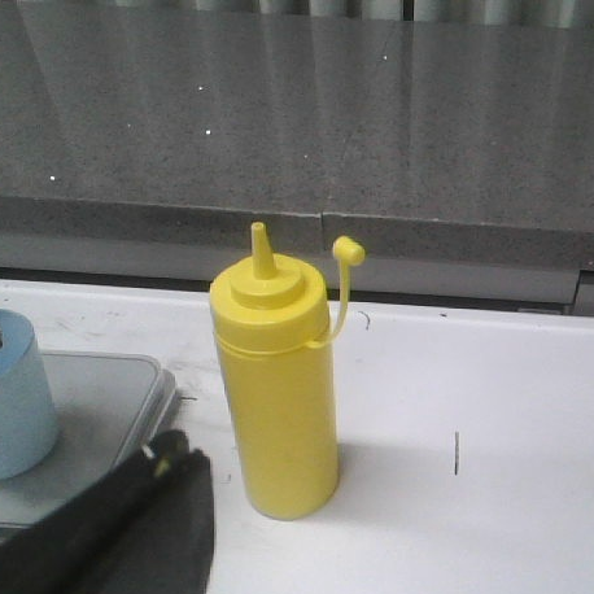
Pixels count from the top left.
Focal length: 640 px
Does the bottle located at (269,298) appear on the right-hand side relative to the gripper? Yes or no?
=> no
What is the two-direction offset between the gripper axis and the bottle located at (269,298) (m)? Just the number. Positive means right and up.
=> -0.065, -0.040
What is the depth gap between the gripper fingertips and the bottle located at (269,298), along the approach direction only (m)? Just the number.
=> 0.195
